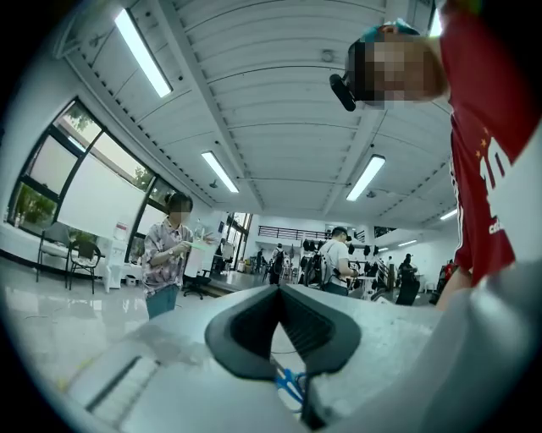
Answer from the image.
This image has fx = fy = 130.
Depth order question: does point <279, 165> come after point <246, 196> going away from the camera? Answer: no
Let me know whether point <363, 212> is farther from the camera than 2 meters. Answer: yes
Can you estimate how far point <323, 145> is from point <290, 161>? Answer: Around 0.64 meters.
